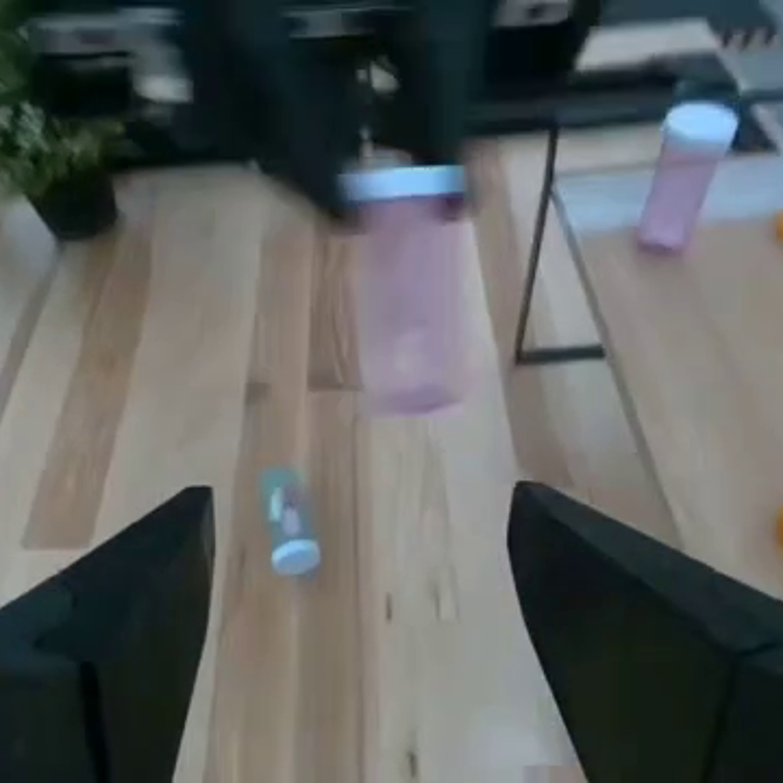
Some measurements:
Q1. Moving the pink bottle located at (703, 122) away from the photo's centre by pushing: which side is the pusher on, left or right?
A1. Left

Q2. Which half of a non-mirrored copy of this photo contains the pink bottle located at (703, 122), left or right?
A2. Right

